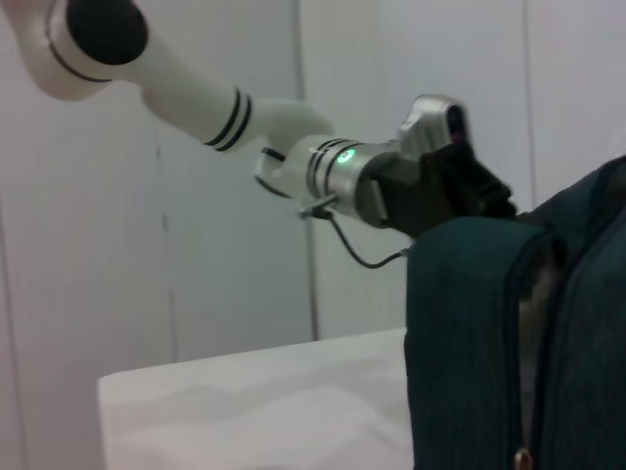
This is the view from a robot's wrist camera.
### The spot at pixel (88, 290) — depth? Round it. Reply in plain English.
The depth is 1.3 meters.

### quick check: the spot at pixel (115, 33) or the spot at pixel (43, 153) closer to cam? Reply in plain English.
The nearer one is the spot at pixel (115, 33).

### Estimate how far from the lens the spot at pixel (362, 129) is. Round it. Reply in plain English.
Looks like 1.1 meters.

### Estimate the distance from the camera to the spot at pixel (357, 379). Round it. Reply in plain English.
About 0.6 meters.

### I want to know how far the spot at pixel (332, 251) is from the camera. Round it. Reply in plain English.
Depth: 1.3 meters.

